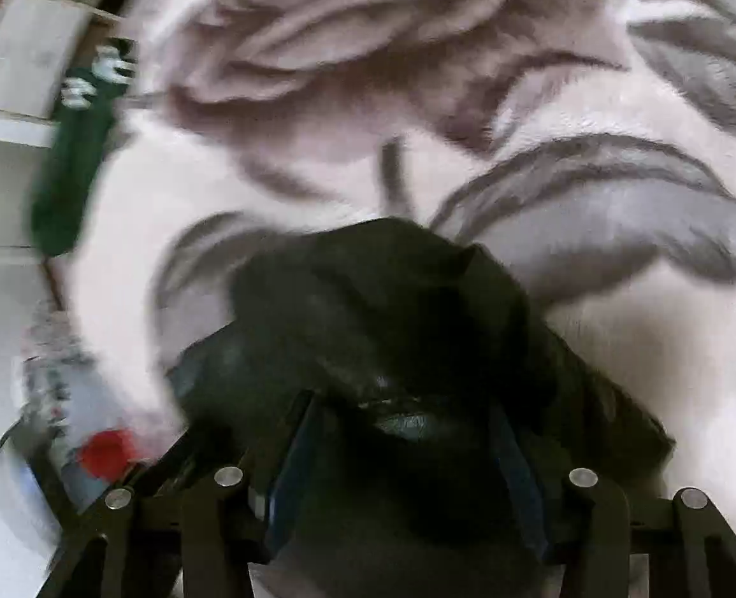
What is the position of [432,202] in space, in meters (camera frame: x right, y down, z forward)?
(0.037, -0.057, 0.220)

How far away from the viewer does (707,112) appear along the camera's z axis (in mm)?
133

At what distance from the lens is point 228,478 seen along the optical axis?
75mm

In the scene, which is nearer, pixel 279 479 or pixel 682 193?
pixel 279 479

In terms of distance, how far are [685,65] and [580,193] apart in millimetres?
112

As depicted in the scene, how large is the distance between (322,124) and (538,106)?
0.501 ft

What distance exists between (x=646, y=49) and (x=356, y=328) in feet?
0.737

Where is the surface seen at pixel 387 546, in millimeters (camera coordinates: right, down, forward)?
(5, 86, 116)

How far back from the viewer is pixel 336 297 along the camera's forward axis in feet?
0.495

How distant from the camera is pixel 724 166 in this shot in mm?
131

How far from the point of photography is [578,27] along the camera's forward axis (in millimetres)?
168

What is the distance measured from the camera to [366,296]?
0.145 m

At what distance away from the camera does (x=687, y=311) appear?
0.146 m

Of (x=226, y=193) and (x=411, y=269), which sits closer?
(x=411, y=269)

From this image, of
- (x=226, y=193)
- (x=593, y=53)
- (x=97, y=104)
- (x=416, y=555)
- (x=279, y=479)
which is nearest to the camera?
(x=279, y=479)

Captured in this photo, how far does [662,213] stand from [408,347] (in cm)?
14.9

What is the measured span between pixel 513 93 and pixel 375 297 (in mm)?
153

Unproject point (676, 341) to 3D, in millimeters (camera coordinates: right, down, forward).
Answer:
(153, 22, 149)

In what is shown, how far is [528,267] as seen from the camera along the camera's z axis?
19.0cm

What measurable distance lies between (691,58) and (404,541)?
281 millimetres

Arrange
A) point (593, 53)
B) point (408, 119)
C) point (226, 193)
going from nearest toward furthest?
point (593, 53), point (408, 119), point (226, 193)

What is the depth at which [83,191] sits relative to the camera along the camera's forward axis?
0.501 metres

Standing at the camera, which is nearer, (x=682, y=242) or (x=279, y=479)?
(x=279, y=479)
